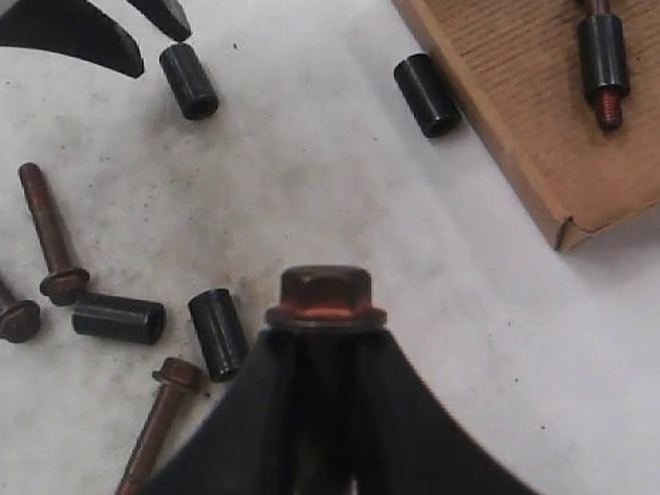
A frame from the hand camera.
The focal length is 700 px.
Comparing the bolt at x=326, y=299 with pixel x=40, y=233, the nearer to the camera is the bolt at x=326, y=299.
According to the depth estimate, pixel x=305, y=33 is 33.2 cm from the camera.
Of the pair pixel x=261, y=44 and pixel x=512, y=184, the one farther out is pixel x=261, y=44.
